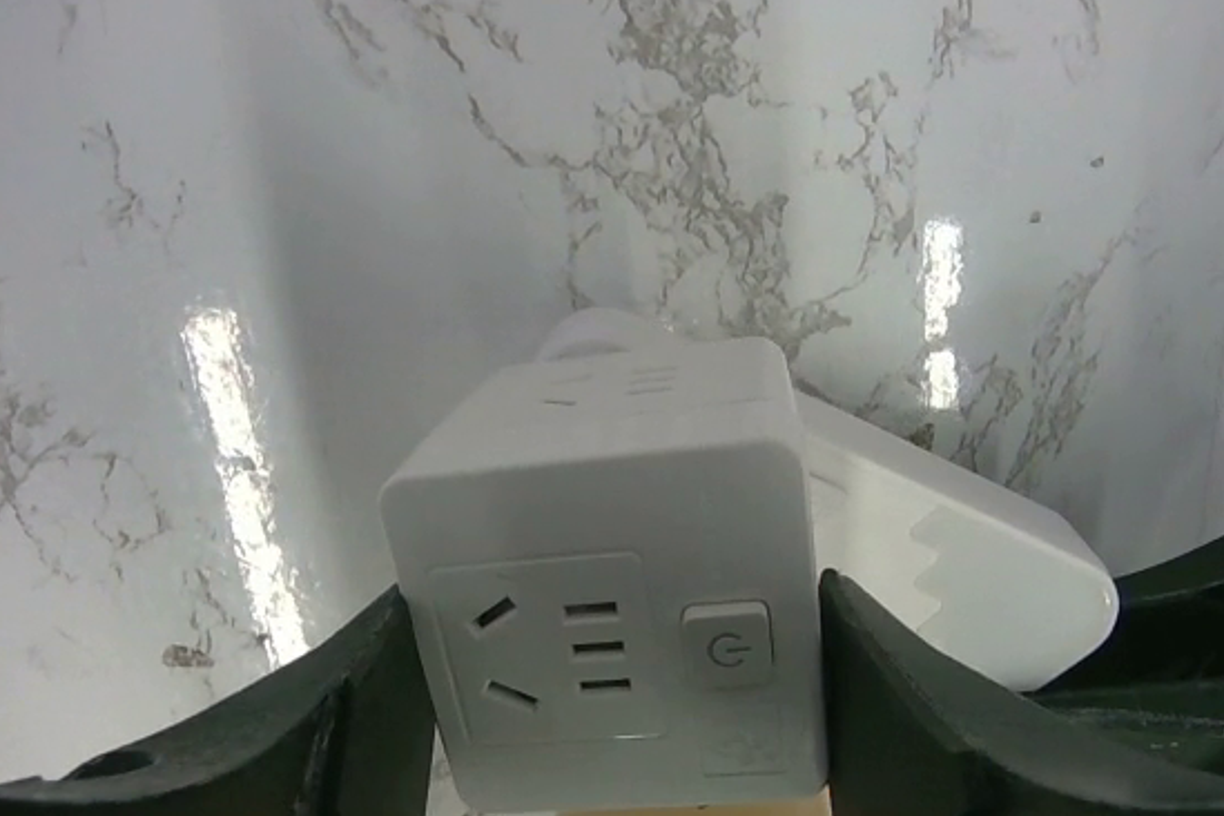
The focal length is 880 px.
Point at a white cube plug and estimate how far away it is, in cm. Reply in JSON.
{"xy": [598, 529], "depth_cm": 11.8}
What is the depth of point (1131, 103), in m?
0.23
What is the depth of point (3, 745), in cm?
19.0
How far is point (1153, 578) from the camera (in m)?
0.22
